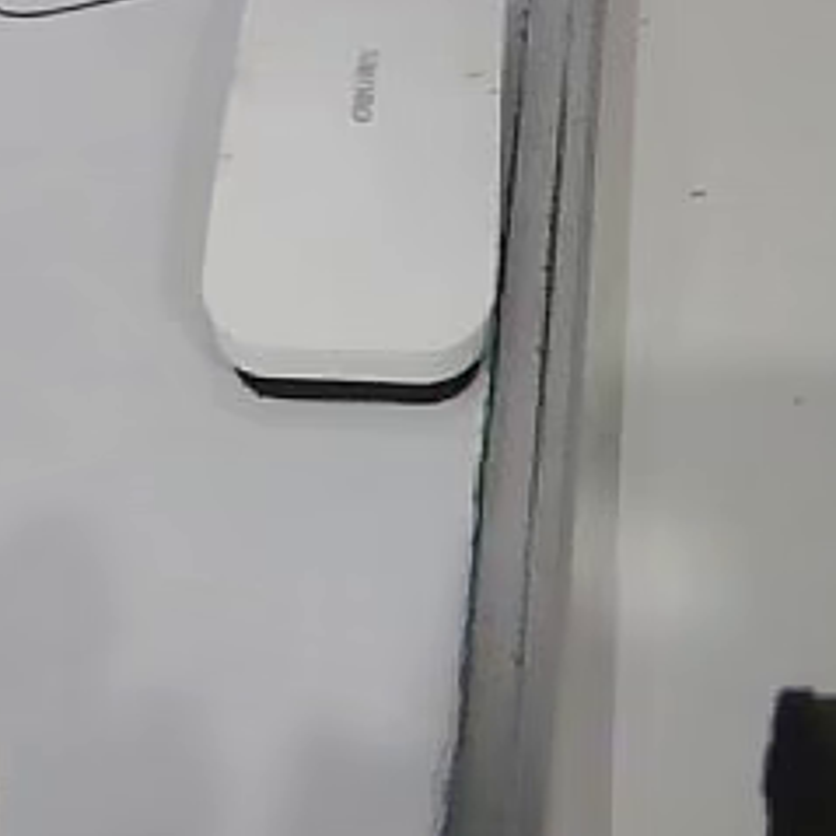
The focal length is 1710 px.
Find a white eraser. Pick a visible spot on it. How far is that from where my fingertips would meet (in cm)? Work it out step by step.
Where the fingertips would meet: pixel (369, 813), depth ~ 12.1 cm
White eraser: pixel (358, 176), depth ~ 40.7 cm
Ahead = object depth - fingertip depth = 40.7 - 12.1 = 28.6 cm
Right of the fingertips ~ -0.5 cm
Down from the fingertips ~ -9.1 cm
Straight-line distance = sqrt(ahead**2 + right**2 + down**2) = sqrt(28.6**2 + (-0.5)**2 + (-9.1)**2) = 30.0 cm
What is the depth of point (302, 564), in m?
0.355
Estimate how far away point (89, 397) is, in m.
0.381
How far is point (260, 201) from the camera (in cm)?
40.3
